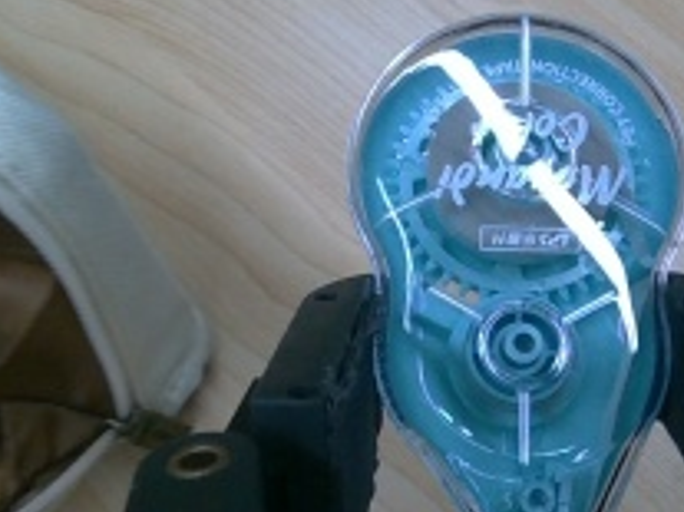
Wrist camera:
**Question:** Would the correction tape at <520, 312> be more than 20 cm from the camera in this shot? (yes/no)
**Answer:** No.

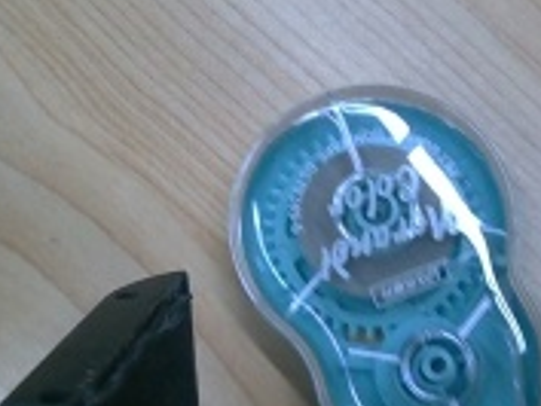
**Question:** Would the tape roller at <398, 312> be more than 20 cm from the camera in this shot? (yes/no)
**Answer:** No.

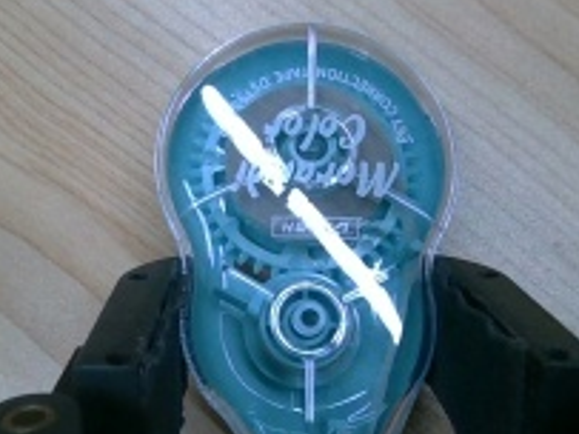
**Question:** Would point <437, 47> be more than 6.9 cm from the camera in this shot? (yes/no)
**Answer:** Yes.

